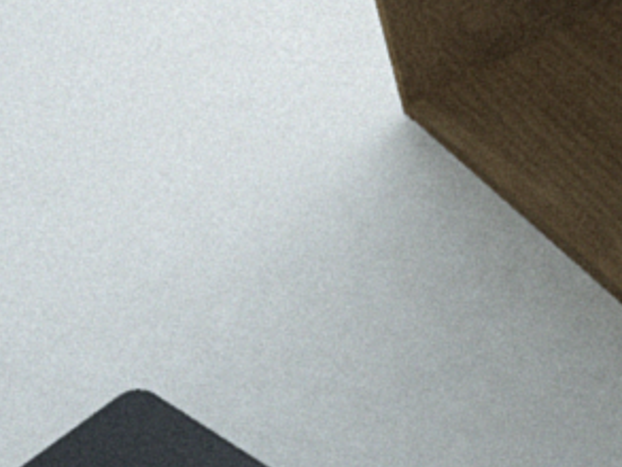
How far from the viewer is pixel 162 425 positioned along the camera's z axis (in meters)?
0.856

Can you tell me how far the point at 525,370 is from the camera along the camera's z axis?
33.16 inches

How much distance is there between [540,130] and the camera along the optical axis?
0.956 m

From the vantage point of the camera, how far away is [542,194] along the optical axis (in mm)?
917

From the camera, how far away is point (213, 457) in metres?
0.833

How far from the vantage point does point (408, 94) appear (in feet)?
3.268
